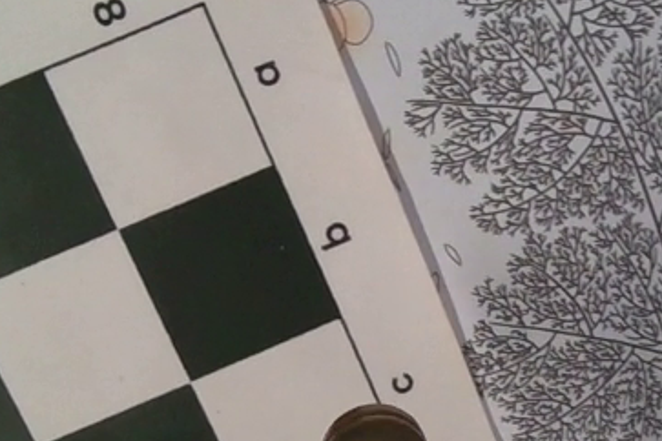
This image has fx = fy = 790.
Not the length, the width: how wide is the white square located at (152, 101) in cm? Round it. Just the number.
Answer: 4
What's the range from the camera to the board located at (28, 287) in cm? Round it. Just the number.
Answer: 17
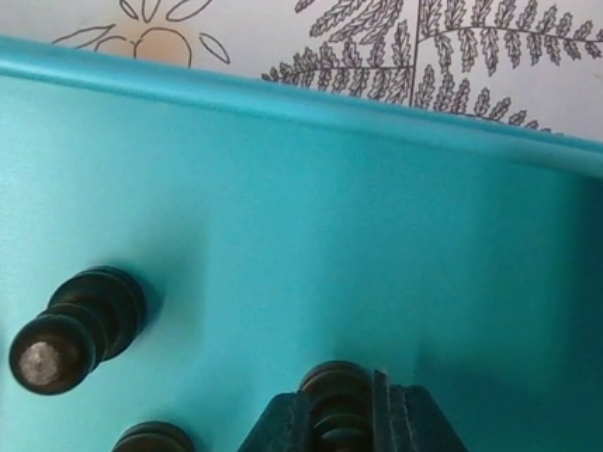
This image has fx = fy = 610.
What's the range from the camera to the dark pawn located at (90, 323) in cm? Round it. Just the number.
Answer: 9
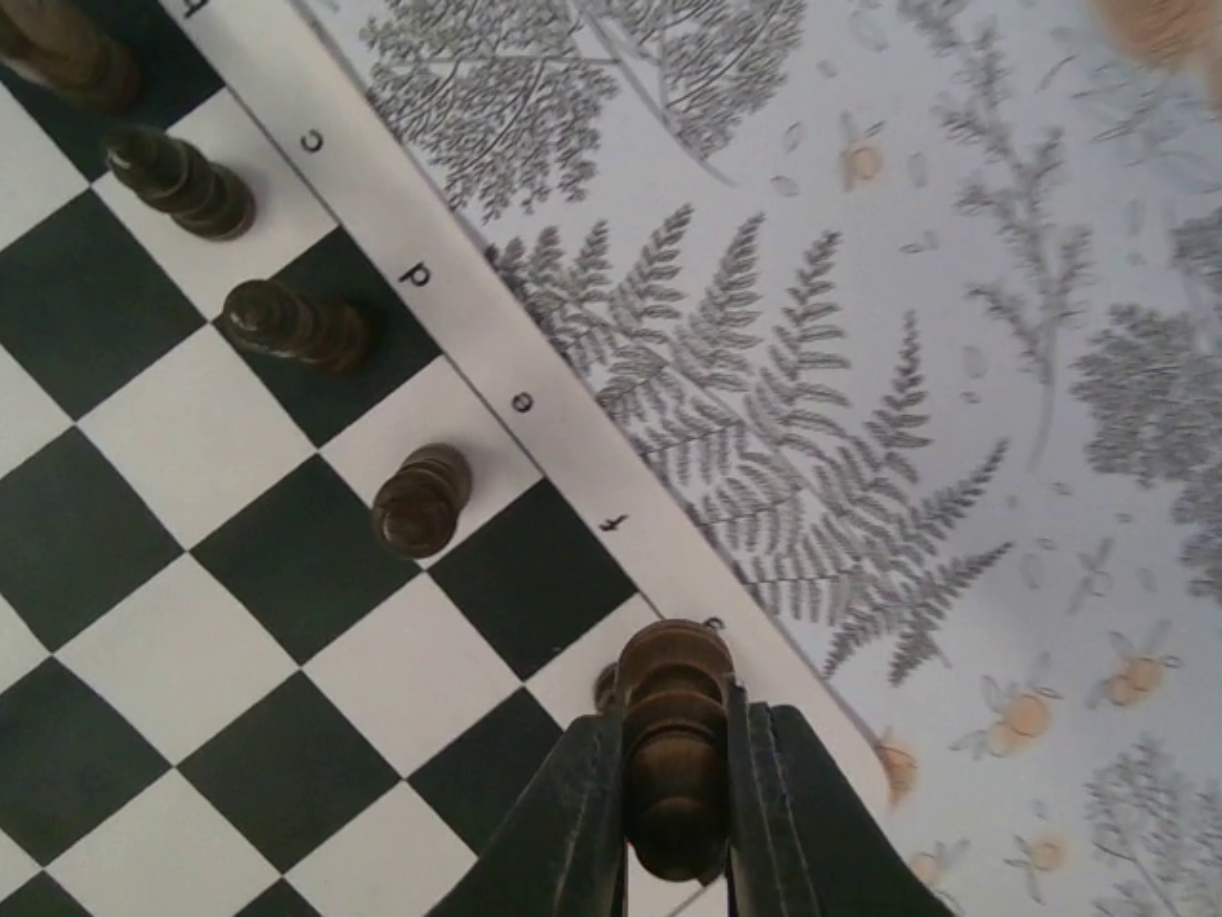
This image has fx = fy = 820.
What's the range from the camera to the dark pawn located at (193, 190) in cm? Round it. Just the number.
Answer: 16
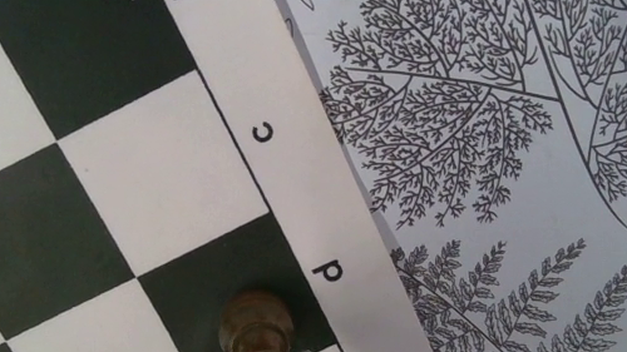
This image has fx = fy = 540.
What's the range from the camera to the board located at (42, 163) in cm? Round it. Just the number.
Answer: 12
